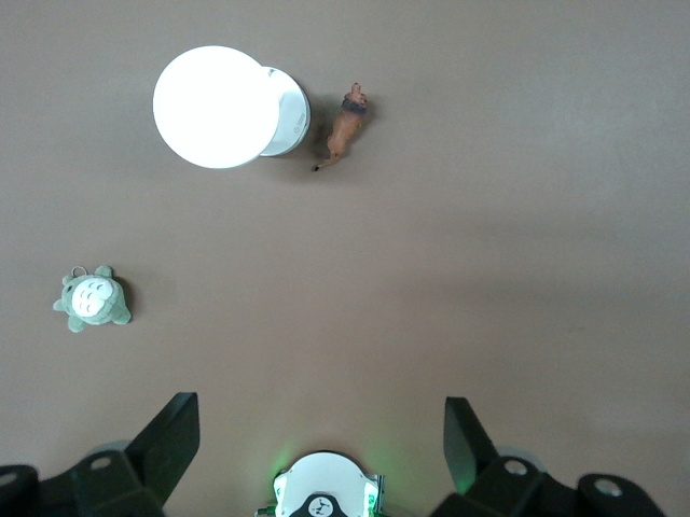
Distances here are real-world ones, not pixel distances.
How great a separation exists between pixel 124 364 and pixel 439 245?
572 mm

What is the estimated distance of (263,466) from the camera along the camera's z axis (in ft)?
2.50

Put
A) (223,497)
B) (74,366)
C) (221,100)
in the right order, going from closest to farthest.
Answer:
(221,100) → (74,366) → (223,497)

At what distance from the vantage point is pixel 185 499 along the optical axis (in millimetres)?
790

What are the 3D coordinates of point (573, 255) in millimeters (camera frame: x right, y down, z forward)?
(345, -11, 639)

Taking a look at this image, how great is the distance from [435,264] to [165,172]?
1.433 feet

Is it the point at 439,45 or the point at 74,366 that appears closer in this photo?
the point at 439,45

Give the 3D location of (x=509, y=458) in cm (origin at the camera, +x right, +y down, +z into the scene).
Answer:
(4.2, 5.1, 10.9)

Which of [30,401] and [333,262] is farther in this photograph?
[30,401]

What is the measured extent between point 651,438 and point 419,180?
23.65 inches

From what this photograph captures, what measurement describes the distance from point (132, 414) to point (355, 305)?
0.46 meters

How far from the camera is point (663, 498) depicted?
740 mm

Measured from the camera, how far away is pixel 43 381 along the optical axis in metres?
0.74

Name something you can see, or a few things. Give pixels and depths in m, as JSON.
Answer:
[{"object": "plush", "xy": [92, 301], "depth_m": 0.629}, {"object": "lion statue", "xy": [345, 123], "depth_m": 0.547}, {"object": "lamp", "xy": [216, 106], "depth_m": 0.392}]

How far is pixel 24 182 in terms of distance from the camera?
2.118 feet

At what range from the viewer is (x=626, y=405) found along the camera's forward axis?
0.70 metres

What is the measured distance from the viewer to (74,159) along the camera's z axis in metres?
0.63

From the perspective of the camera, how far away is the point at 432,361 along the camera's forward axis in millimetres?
693
